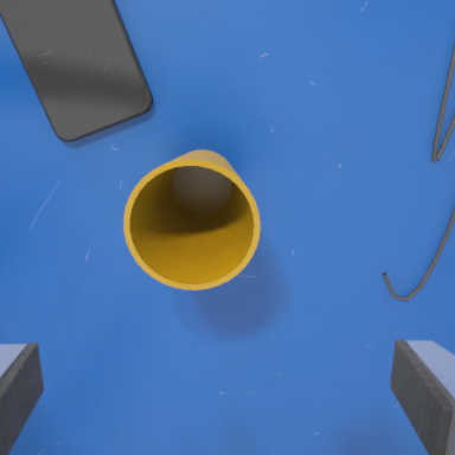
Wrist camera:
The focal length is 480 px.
Prompt: To get my fingers lined up with the phone, which way and how far do I move sideways (meters)? Tell me briefly.
Response: Just about 0.087m left.

Prompt: Distance the end effector must still advance to draw level with the phone (meters)? Tell me briefly.
Response: Still 0.207m.

Prompt: Please state the horizontal and vertical adjustment that aligns the gripper's axis with the spot at (187, 449). Answer in meters. Tell me briefly.
Response: Shift it 0.024m left and 0.222m down.

